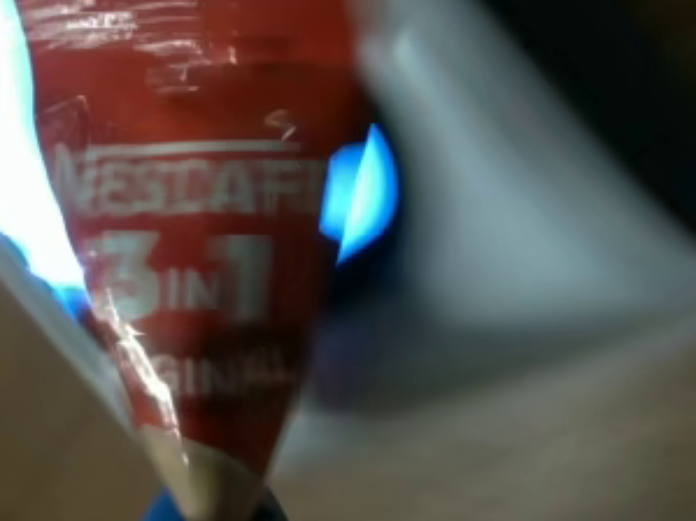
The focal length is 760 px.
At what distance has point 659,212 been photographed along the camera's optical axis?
12.5cm

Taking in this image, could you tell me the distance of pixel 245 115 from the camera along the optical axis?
7.3cm

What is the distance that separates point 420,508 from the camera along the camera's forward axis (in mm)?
173

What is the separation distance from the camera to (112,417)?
0.26 m

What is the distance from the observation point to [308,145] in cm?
7.5

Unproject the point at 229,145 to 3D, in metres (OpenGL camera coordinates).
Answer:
(-0.012, 0.011, -0.073)

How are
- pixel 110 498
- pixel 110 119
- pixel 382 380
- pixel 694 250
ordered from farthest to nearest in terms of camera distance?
pixel 110 498, pixel 382 380, pixel 694 250, pixel 110 119

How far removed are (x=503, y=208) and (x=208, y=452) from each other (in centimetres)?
8.7

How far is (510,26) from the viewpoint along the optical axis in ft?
0.44

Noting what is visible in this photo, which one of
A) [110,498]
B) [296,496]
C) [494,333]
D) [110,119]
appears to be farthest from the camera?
[110,498]

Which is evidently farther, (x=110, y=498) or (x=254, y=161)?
(x=110, y=498)

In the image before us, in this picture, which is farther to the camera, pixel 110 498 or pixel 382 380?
pixel 110 498

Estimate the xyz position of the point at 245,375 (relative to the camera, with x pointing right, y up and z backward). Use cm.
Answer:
(-1.0, -1.1, -7.2)

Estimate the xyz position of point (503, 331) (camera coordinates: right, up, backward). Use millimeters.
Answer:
(28, -13, -149)

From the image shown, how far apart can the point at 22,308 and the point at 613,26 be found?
9.79 inches

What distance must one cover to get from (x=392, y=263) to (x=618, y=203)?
0.05 meters

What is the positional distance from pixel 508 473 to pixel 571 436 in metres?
0.02

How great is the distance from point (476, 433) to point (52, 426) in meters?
0.21

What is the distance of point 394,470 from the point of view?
176 millimetres

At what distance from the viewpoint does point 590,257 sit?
134mm

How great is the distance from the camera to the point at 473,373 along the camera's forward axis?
156 mm
